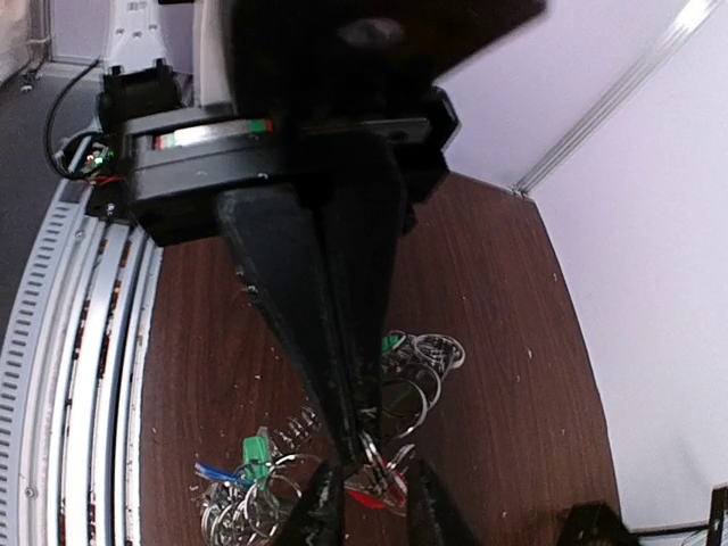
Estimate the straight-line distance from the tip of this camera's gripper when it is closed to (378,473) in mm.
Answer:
16

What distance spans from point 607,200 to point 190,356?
739 millimetres

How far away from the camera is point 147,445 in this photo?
0.945ft

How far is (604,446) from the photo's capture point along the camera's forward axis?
53.4cm

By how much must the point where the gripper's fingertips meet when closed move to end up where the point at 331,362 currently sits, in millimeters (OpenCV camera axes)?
(-11, -32, 1)

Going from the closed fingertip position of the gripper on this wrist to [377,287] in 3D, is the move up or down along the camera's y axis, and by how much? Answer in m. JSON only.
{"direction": "up", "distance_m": 0.050}

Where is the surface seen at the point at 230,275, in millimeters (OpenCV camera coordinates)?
(-155, 6, 413)

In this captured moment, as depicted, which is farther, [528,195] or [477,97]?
[528,195]

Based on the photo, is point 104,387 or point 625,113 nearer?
point 104,387

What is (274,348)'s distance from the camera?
39.4cm

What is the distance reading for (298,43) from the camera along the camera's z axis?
47 millimetres

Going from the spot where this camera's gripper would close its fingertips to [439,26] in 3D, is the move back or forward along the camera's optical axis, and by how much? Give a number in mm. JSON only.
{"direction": "back", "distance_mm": 47}

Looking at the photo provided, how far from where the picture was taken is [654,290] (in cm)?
53.5

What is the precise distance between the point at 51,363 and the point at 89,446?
8.7 centimetres

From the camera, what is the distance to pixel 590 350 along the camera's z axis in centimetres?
63.4

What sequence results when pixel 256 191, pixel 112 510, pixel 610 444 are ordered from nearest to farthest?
pixel 256 191 → pixel 112 510 → pixel 610 444

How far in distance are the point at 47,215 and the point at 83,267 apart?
0.09m

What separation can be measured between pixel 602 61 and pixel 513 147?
0.27 m

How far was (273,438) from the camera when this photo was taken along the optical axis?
0.35 m

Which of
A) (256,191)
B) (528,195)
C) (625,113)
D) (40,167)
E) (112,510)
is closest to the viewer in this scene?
(256,191)

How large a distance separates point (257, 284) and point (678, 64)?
32.59 inches

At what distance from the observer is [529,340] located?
0.57 m

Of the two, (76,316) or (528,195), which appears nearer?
(76,316)

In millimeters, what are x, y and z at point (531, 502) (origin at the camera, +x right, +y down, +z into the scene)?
(219, 313, 424)

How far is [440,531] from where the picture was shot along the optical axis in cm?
6.0

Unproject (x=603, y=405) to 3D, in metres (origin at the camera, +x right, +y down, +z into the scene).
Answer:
(0.423, 0.245, 0.580)

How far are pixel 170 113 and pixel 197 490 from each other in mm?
331
